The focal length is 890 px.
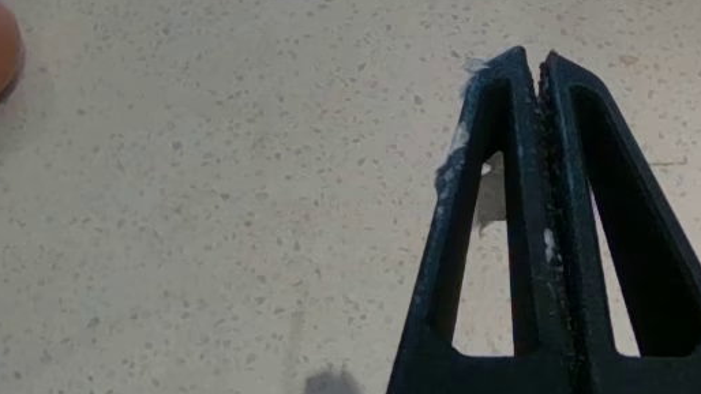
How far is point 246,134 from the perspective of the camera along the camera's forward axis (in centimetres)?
42.0

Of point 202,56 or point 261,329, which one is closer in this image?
point 261,329

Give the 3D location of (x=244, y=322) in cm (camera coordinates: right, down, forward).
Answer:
(-4.3, 5.0, 37.8)

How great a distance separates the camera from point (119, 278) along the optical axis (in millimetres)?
393

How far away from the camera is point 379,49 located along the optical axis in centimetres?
43.7

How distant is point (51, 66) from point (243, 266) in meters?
0.152

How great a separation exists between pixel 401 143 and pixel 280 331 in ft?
0.333

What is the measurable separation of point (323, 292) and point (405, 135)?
8.4cm

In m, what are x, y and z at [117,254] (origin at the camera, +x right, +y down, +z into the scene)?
(-0.100, 0.023, 0.399)

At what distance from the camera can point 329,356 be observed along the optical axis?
1.204ft

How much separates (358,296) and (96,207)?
0.414ft

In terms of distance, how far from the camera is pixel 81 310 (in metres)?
0.388

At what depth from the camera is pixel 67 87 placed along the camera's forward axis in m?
0.443

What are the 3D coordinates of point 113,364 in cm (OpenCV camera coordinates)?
(-9.5, 6.6, 37.6)

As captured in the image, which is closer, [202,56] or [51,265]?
[51,265]

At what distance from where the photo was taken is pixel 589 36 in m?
0.428

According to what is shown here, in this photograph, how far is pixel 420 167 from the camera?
0.403 m

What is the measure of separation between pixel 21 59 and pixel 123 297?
0.145 m

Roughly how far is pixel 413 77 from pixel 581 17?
0.093 m

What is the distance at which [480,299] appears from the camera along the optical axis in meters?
0.368
